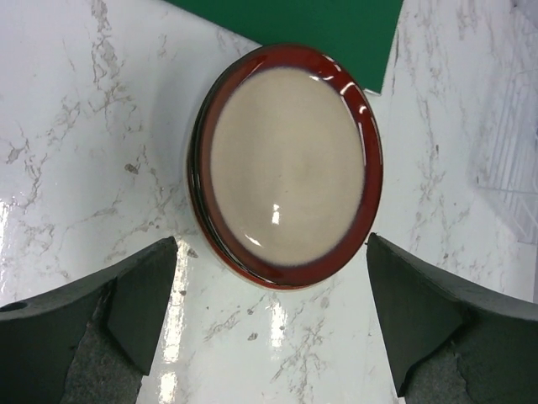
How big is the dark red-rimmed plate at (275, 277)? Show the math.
Actual size ≈ 19.8 cm
Edges: (284, 45), (284, 289)
Size in the image = 289 − 45 = 244 px
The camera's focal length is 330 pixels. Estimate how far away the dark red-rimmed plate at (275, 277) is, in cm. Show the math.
Distance from the camera = focal length × actual size / size in the image = 330 × 19.8 / 244 = 26.8 cm
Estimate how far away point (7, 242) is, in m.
0.213
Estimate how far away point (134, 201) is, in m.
0.255
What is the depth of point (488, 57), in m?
0.560
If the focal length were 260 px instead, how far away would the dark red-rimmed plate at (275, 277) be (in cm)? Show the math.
Distance from the camera = focal length × actual size / size in the image = 260 × 19.8 / 244 = 21.1 cm
